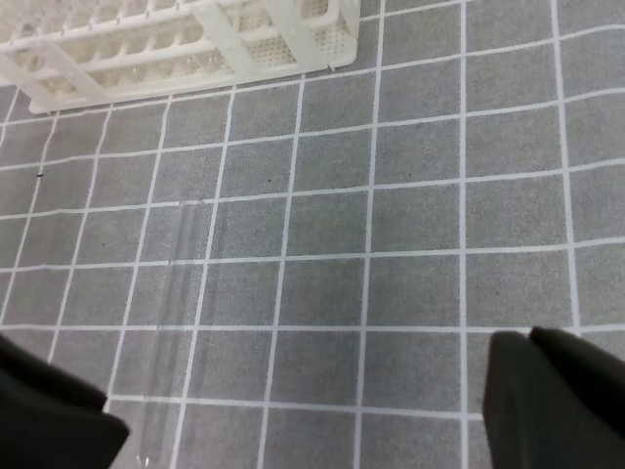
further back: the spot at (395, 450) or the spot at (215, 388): The spot at (215, 388).
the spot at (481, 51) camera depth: 0.330 m.
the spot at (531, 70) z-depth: 0.315 m.
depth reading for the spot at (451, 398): 0.271 m.
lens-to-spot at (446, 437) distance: 0.265 m.
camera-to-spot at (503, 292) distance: 0.280 m.
